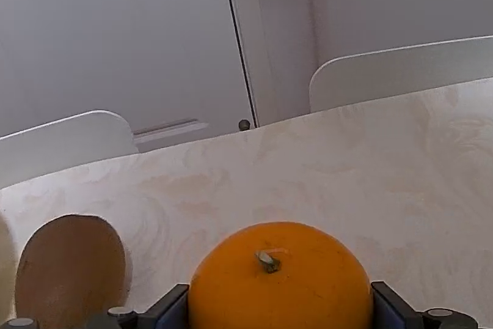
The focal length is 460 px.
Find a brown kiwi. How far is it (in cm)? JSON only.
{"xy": [71, 271], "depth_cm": 16.8}
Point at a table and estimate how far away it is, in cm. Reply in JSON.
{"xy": [441, 207], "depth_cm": 20.8}
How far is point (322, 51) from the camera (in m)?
1.117
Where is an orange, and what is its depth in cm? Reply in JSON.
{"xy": [280, 310], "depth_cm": 11.9}
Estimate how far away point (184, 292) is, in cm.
13.4
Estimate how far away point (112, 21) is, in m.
1.030
